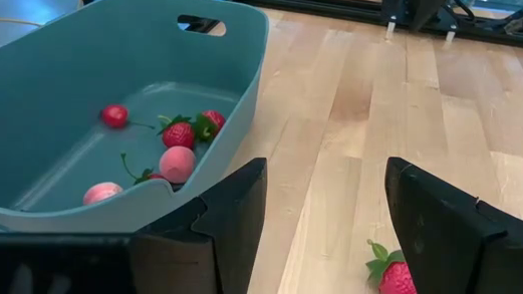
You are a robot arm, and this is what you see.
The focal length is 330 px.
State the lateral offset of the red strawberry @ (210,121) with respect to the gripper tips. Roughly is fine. Left by 4 in
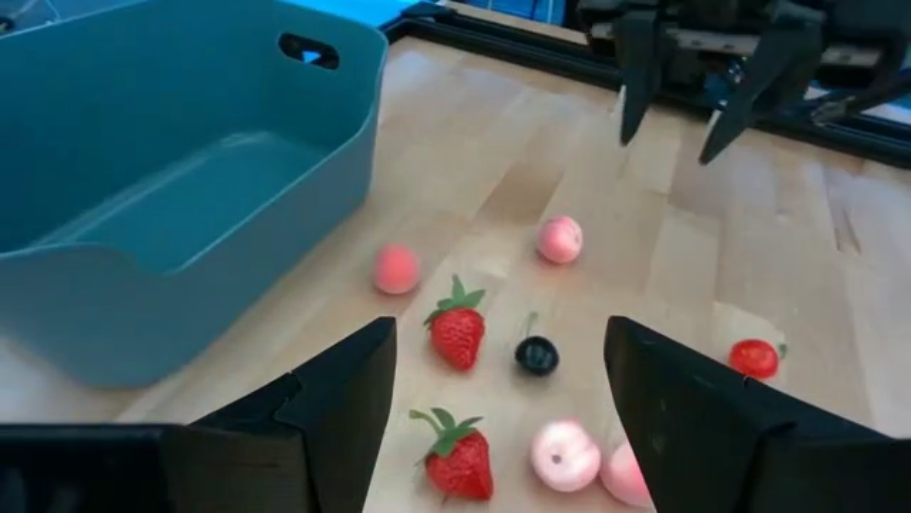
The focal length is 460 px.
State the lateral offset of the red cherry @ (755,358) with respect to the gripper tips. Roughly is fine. Right by 7 in
